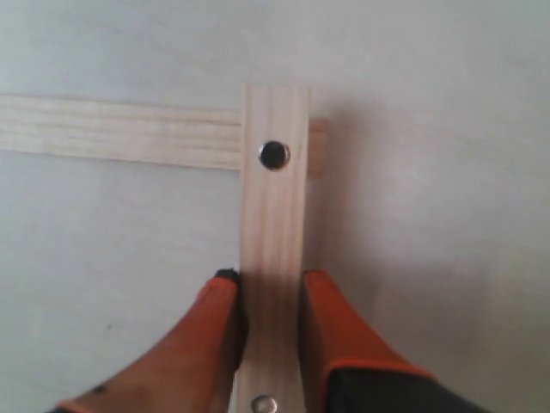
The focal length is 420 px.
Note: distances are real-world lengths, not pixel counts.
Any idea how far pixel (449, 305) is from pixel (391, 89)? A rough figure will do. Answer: ~7 centimetres
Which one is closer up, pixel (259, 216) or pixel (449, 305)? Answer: pixel (259, 216)
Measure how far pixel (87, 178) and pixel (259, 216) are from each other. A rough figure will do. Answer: ~6 centimetres
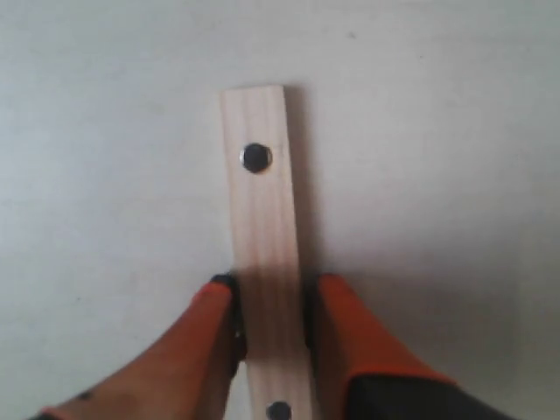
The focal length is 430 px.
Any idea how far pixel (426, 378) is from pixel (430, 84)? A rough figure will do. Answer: ~7 centimetres
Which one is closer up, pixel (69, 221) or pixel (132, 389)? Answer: pixel (132, 389)
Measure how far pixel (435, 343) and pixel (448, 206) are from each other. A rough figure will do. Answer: ~4 centimetres
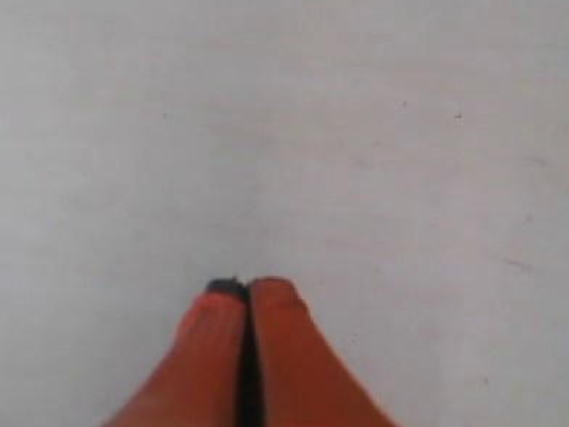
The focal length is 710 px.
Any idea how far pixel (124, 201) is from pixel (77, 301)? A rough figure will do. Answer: ~5 centimetres
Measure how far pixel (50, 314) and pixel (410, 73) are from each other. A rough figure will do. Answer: ~18 centimetres
